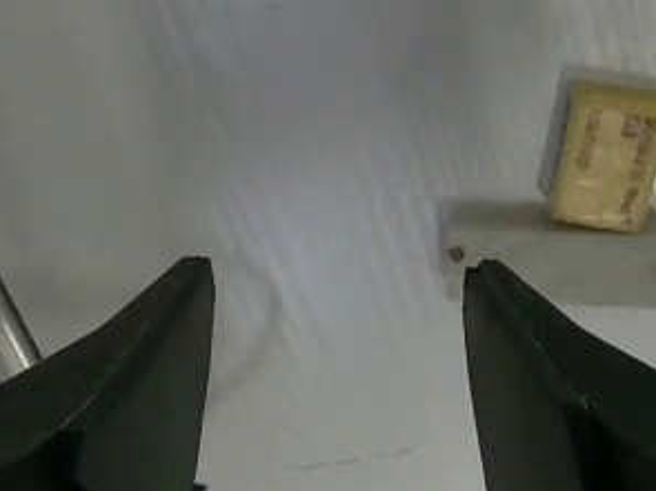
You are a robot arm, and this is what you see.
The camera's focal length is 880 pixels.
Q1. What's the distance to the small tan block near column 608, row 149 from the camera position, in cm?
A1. The small tan block near column 608, row 149 sits about 20.3 centimetres away.

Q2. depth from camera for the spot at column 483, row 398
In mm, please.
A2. 130 millimetres from the camera.

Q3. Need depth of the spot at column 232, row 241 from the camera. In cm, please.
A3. 23.4 centimetres or so.

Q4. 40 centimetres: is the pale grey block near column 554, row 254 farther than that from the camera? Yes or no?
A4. No

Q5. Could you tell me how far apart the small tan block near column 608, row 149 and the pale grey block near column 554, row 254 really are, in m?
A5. The distance is about 0.029 metres.

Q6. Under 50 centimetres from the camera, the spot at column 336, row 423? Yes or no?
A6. Yes

